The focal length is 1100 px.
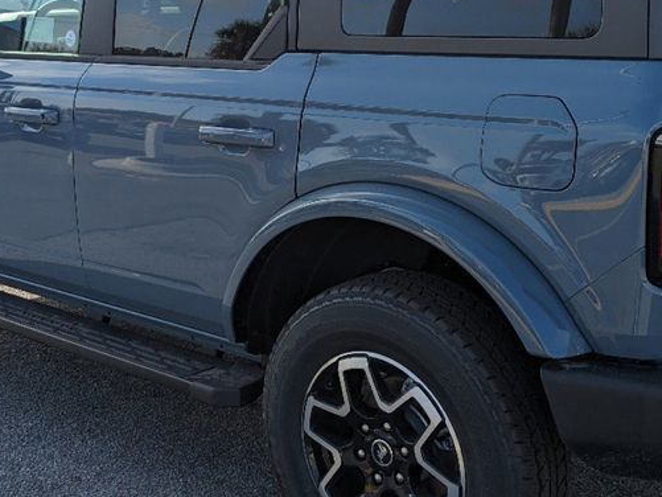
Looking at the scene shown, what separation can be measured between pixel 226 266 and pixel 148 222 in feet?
1.14

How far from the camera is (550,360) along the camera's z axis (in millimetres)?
2570

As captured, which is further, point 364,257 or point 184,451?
point 184,451

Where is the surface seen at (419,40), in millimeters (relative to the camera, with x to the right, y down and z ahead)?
(225, -529, 2776)

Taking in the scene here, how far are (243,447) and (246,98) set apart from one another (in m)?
1.36

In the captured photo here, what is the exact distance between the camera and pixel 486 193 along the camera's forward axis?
2558mm

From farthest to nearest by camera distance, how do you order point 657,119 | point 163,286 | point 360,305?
point 163,286 → point 360,305 → point 657,119

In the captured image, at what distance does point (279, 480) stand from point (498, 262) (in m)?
0.99

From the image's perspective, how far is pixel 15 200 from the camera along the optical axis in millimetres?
3919

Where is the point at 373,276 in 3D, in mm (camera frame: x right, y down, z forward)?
(111, 73, 2875)

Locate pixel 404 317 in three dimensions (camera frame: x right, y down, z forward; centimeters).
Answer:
(18, 17, 269)

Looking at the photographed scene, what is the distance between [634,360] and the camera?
2.51 m

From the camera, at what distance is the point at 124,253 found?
3.56 m

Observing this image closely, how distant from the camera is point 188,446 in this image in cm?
390

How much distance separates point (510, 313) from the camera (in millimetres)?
2529

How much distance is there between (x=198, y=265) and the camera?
3323 mm

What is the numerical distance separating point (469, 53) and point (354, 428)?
3.36ft

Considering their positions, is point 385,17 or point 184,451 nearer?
point 385,17

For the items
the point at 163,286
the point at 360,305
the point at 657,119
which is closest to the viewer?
the point at 657,119

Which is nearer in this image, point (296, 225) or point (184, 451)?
point (296, 225)

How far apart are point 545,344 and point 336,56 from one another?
3.23ft

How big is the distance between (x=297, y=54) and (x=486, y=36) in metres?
0.62

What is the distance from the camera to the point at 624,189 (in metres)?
2.35
